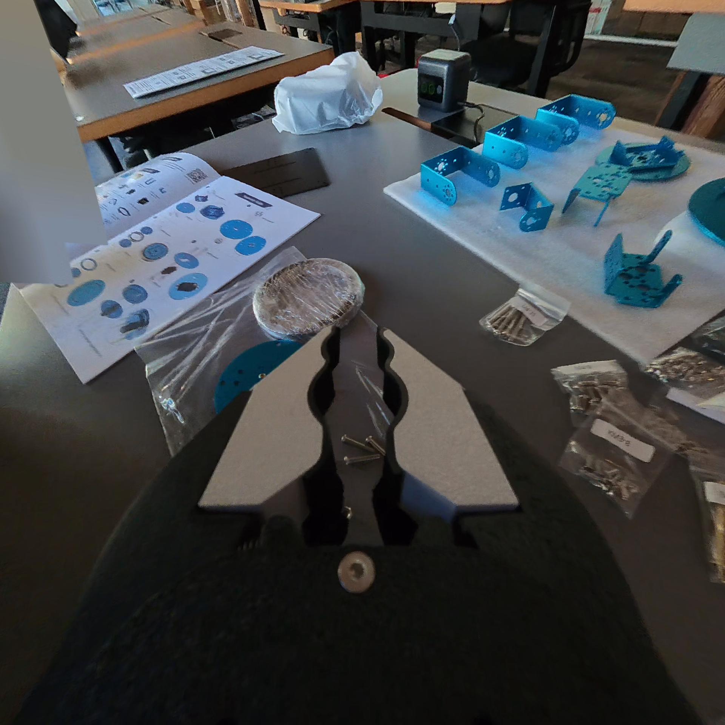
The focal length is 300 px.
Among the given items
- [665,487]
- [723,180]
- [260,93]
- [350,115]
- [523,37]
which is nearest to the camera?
[665,487]

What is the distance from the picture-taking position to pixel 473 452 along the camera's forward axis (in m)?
0.075

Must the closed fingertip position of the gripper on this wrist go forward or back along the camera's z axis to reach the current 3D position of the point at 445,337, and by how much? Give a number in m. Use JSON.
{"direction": "forward", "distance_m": 0.080}

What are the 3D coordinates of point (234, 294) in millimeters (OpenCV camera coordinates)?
(-124, -66, 295)

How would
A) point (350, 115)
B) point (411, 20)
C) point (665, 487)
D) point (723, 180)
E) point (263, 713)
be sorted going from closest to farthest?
point (263, 713) → point (665, 487) → point (723, 180) → point (350, 115) → point (411, 20)

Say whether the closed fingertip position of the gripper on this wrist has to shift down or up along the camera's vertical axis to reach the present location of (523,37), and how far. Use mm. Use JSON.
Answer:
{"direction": "up", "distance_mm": 1670}

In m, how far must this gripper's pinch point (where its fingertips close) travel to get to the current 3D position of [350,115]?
0.497

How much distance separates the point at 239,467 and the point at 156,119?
1074 mm

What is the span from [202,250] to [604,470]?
0.408m

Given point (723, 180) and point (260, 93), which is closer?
point (723, 180)

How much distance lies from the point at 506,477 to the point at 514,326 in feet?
0.605

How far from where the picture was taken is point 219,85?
79.3cm

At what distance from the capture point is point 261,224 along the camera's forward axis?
363mm

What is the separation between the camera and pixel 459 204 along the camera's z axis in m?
0.323

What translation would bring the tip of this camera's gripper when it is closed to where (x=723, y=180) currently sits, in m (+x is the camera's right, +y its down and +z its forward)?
(0.300, -0.136, 0.100)

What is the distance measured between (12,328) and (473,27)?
169.2 centimetres

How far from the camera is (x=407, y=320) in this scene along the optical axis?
0.247 meters

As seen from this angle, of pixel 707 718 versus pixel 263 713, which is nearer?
pixel 263 713

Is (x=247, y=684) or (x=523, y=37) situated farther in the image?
(x=523, y=37)

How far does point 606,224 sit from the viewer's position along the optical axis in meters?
0.274

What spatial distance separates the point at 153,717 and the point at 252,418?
0.182ft

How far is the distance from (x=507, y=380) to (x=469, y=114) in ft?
1.565

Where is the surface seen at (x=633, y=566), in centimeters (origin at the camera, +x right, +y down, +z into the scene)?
(12.6, 9.5, 14.2)

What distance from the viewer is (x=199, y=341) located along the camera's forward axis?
265mm

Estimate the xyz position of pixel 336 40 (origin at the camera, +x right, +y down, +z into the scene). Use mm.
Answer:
(-198, -2421, 2290)

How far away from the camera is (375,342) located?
0.239 metres

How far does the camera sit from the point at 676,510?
151 mm
